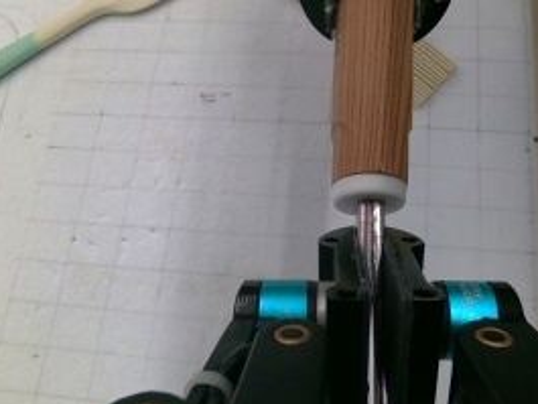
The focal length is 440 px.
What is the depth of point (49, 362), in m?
0.193
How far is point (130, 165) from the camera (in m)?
0.215
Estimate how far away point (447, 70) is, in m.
0.214
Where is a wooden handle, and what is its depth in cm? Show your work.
Pixel: (370, 126)
Opposite edges: (336, 89), (411, 91)
Apparent size = sqrt((411 - 336)**2 + (91 - 89)**2) = 75 px
True size ~ 1.6 cm
Depth = focal length * true size / apparent size = 440 * 1.6 / 75 = 9.4 cm
